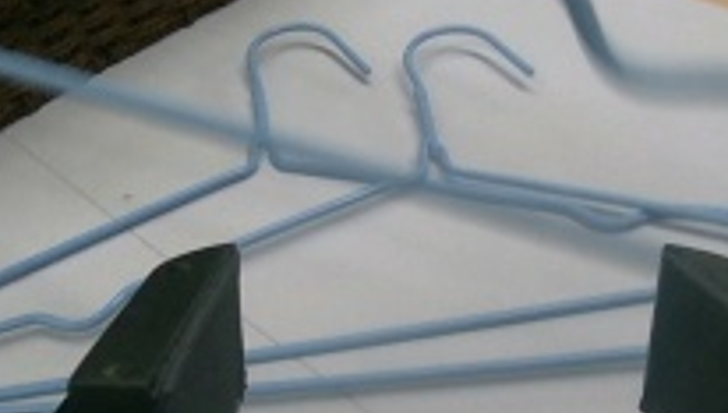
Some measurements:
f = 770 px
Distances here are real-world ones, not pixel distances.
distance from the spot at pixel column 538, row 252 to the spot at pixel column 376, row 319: 70 mm
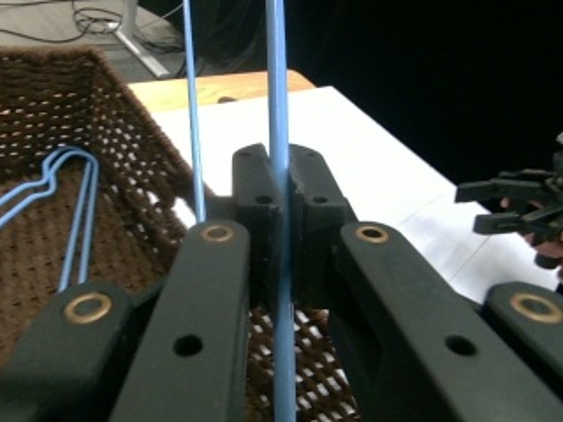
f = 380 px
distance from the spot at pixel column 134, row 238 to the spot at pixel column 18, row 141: 138 mm
